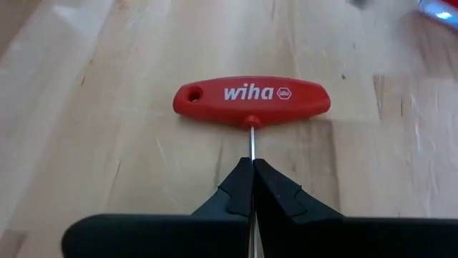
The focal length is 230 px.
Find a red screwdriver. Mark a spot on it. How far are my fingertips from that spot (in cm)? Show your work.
Where the fingertips would meet: at (252, 172), depth: about 11.0 cm
Red screwdriver: at (247, 102), depth: about 10.0 cm
Ahead = object depth - fingertip depth = 10.0 - 11.0 = -1.0 cm
Right of the fingertips: about -0.3 cm
Down from the fingertips: about -3.2 cm
Distance = sqrt(ahead^2 + right^2 + down^2) = sqrt((-1.0)^2 + (-0.3)^2 + (-3.2)^2) = 3.4 cm
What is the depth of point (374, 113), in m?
0.103
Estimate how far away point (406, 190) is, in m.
0.089
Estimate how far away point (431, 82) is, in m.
0.109
